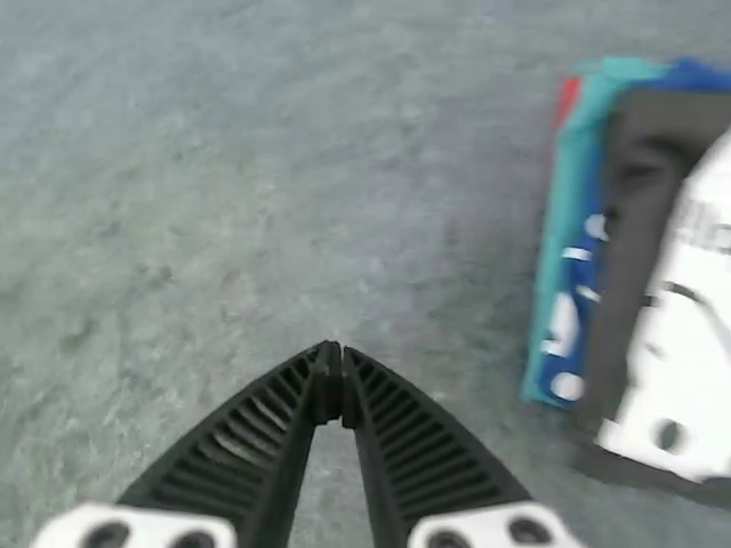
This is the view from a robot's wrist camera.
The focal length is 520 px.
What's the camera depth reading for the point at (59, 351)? 10.2 inches
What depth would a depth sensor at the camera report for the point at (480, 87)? 11.1 inches
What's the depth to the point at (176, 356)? 9.9 inches
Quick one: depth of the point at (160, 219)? 10.8 inches
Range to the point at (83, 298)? 10.5 inches
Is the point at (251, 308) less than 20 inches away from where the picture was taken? yep
